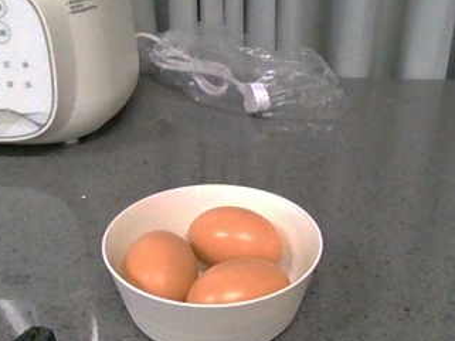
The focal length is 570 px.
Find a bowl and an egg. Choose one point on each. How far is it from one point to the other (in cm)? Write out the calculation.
Bowl: pixel (186, 328), depth: about 27.5 cm
Egg: pixel (243, 279), depth: about 28.2 cm
Gap in the image plane: about 3.6 cm
Depth gap = 28.2 - 27.5 = 0.7 cm
Distance = sqrt(gap in the image plane^2 + depth gap^2) = sqrt(3.6^2 + 0.7^2) = 3.7 cm
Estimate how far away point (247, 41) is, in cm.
71.4
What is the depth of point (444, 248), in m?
0.386
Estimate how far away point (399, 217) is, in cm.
42.2
